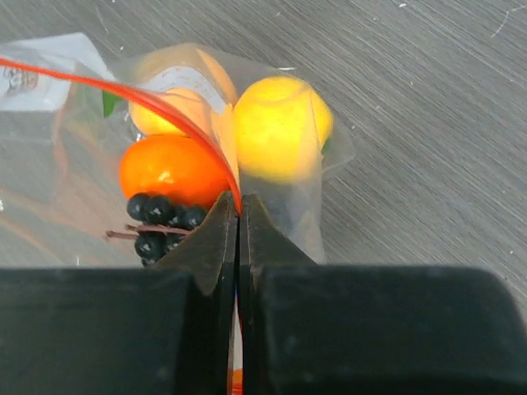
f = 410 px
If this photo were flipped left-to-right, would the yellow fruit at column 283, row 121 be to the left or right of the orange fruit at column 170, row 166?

left

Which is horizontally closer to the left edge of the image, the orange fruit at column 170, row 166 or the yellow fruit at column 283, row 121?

the orange fruit

